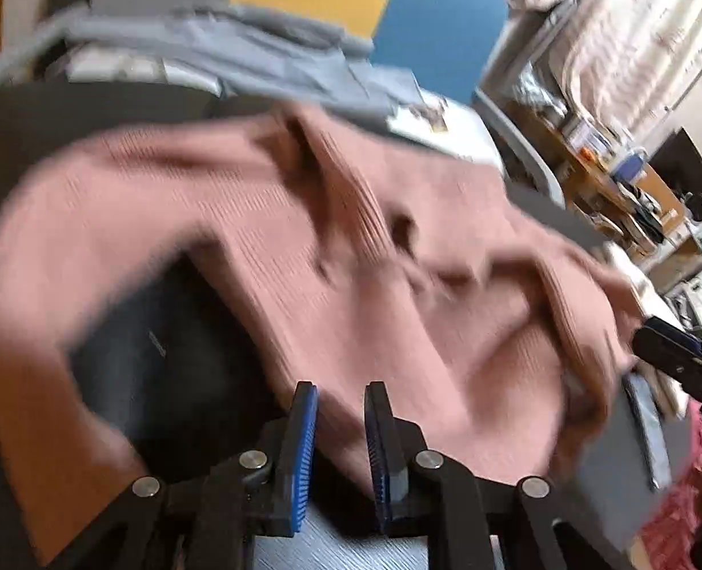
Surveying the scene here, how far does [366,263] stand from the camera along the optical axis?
7.52 inches

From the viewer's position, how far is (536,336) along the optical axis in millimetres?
196

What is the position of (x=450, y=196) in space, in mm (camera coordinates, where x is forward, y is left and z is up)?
(248, -74, 66)

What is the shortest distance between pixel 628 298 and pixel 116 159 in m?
0.487

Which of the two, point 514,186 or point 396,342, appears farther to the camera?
point 514,186

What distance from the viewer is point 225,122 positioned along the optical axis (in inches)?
11.78

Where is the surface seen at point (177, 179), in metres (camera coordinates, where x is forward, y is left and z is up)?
(0.177, 0.098, 0.061)

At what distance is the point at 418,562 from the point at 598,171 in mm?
1517

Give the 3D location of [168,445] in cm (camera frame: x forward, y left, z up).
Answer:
(13.2, 8.3, -7.3)

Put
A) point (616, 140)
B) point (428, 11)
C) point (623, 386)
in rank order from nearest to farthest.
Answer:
point (623, 386) → point (428, 11) → point (616, 140)

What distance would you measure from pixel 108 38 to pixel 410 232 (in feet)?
2.456

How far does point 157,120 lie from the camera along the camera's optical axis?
0.264 metres

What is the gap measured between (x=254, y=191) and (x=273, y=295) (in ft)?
0.237

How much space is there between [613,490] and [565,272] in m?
0.221

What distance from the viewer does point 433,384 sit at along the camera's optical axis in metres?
0.161

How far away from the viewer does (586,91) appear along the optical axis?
110.4cm

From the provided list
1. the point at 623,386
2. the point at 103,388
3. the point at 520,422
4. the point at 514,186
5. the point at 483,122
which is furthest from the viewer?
the point at 483,122

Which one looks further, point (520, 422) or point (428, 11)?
point (428, 11)

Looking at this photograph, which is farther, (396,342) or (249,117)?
(249,117)

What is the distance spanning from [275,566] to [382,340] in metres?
0.122

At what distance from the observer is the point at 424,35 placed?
768mm

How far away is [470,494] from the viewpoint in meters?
0.061

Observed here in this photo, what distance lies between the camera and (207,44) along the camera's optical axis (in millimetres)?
516
